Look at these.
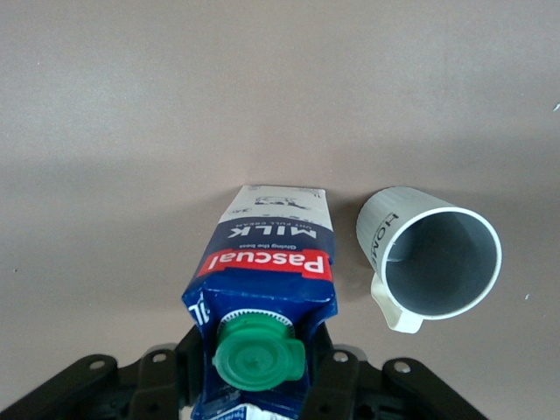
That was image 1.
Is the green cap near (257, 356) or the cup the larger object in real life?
the cup
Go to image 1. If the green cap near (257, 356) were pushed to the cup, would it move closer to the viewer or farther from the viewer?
farther
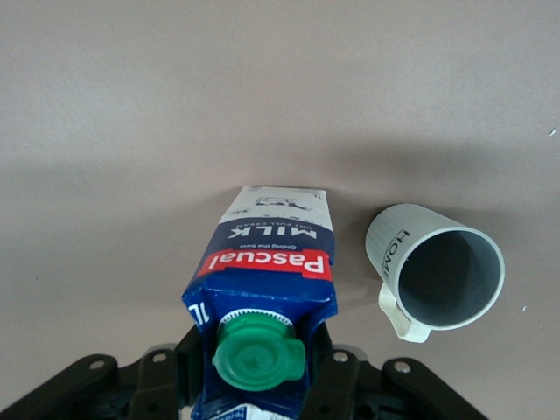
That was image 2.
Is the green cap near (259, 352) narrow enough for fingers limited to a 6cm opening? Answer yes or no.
yes
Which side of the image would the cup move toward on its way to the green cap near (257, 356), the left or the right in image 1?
left
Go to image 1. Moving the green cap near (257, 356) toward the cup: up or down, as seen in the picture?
up
